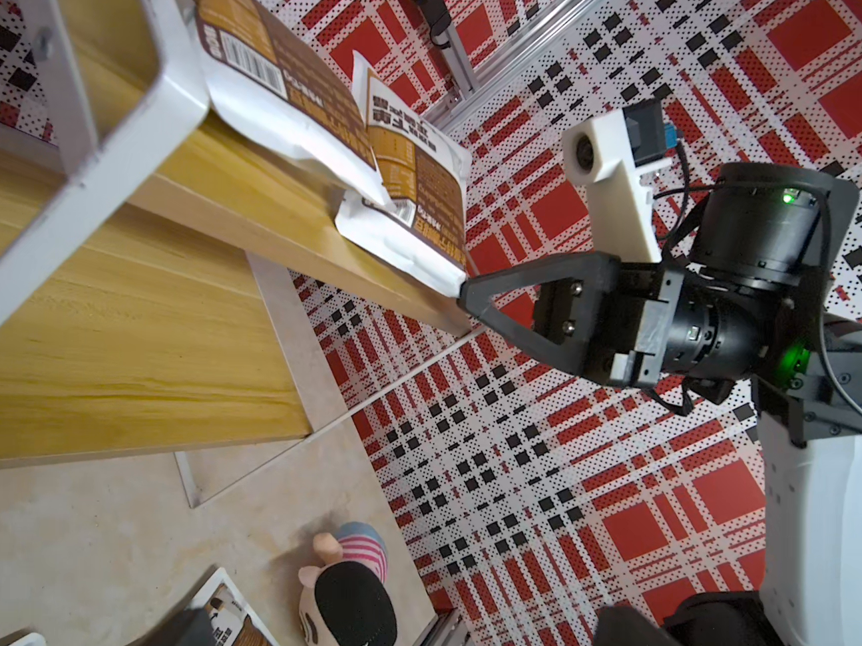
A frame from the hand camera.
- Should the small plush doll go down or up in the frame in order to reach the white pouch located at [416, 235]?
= up
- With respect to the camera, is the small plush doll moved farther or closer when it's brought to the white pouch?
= closer
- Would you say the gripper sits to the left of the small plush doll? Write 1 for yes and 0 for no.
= 0
